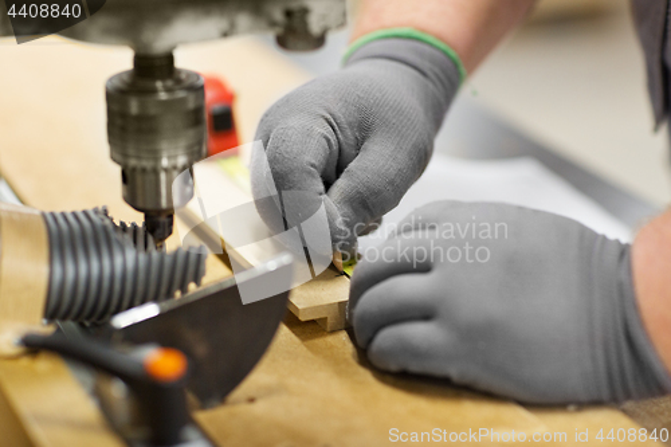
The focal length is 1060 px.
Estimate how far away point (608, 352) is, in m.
0.56
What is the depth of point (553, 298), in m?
0.56
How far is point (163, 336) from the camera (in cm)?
55.7
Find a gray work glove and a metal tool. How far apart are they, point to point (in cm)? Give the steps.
Gray work glove: pixel (356, 136), depth ≈ 66.4 cm
Metal tool: pixel (214, 328), depth ≈ 55.7 cm
Offset across the image ≈ 13.4 cm
Depth offset = 66.4 − 55.7 = 10.7 cm
Distance = √(offset across the image² + depth offset²) = √(13.4² + 10.7²) = 17.1 cm
